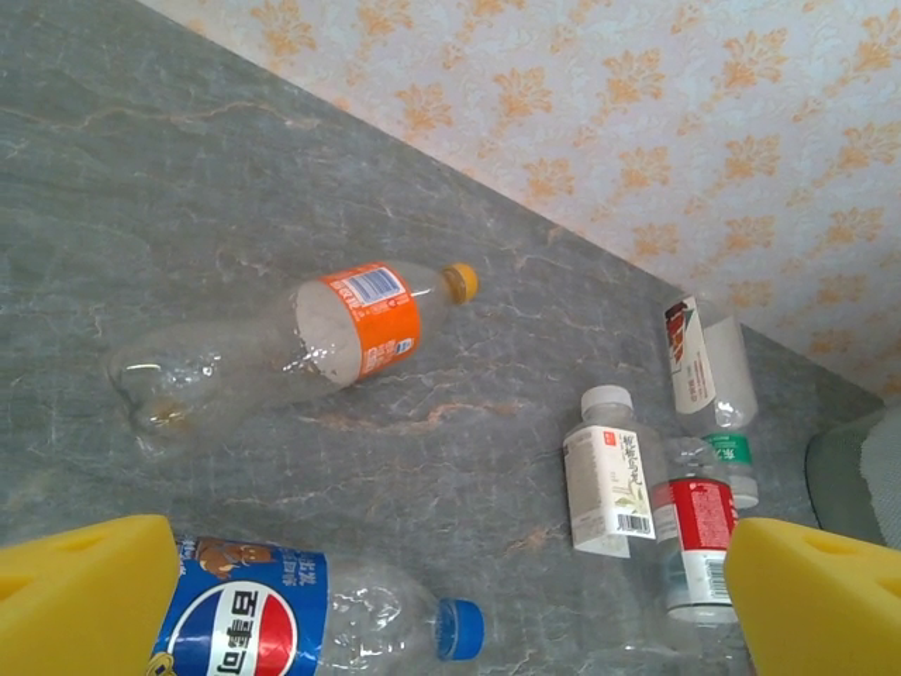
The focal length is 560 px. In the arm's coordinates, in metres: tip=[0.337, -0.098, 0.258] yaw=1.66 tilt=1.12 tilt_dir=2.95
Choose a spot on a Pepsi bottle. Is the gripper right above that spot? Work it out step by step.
Pepsi bottle: at (261, 620)
Where the gripper would land: (233, 642)
Gap right in the image ≈ 0.009 m
Gap up in the image ≈ 0.009 m
Image right, in the arm's axes = (cos(yaw), sin(yaw)) = (cos(1.66), sin(1.66)) = (-0.089, 0.996)
Image up, in the arm's axes = (-sin(yaw), cos(yaw)) = (-0.996, -0.089)
Move = gap right × image right + gap up × image up = 0.009 × (-0.089, 0.996) + 0.009 × (-0.996, -0.089) = (-0.010, 0.008) m
Goal = tip + move = (0.337, -0.098) + (-0.010, 0.008) = (0.327, -0.090) m
Length of the move = √((-0.010)² + 0.008²) = 0.013 m
Lined up (within 0.02 m)? 0.013 < 0.02, so yes
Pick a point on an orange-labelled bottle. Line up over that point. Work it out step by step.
Orange-labelled bottle: at (354, 321)
Where the gripper would land: (233, 642)
Gap right in the image ≈ 0.031 m
Gap up in the image ≈ 0.168 m
Image right, in the arm's axes = (cos(yaw), sin(yaw)) = (cos(1.66), sin(1.66)) = (-0.089, 0.996)
Image up, in the arm's axes = (-sin(yaw), cos(yaw)) = (-0.996, -0.089)
Move = gap right × image right + gap up × image up = 0.031 × (-0.089, 0.996) + 0.168 × (-0.996, -0.089) = (-0.170, 0.016) m
Goal = tip + move = (0.337, -0.098) + (-0.170, 0.016) = (0.167, -0.082) m
Length of the move = √((-0.170)² + 0.016²) = 0.171 m
Lined up to begin with (within 0.02 m)? 0.171 ≥ 0.02, so no
